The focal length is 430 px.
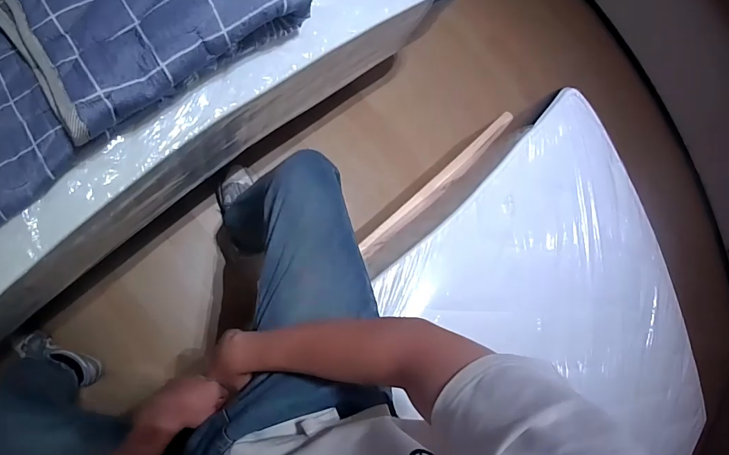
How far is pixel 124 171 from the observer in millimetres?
507

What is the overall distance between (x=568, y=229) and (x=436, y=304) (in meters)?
0.32

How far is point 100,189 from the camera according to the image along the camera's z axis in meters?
0.49

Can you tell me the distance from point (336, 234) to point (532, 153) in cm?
42.4

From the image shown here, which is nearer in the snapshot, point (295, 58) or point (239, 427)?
point (239, 427)

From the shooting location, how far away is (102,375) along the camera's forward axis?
0.79m

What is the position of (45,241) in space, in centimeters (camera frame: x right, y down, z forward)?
(-41.7, 1.7, 44.8)

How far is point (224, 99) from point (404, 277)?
1.203 feet

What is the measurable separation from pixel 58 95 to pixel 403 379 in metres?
0.52

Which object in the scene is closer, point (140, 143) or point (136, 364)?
point (140, 143)

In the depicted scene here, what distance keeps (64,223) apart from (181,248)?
0.48 metres

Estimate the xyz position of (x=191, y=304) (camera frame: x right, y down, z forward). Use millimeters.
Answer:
(-401, 182, 930)

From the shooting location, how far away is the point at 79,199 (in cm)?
47.6

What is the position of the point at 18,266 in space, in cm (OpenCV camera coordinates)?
(-46.0, 5.2, 43.2)

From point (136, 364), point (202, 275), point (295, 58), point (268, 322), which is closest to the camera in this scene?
point (268, 322)

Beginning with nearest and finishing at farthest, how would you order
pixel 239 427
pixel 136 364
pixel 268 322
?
pixel 239 427, pixel 268 322, pixel 136 364

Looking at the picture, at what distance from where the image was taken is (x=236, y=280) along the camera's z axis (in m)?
0.98

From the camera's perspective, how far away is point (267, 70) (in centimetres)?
60.0

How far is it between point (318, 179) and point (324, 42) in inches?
9.62

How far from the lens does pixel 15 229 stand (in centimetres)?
43.4

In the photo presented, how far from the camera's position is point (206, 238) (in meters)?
0.97

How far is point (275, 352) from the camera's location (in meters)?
0.43
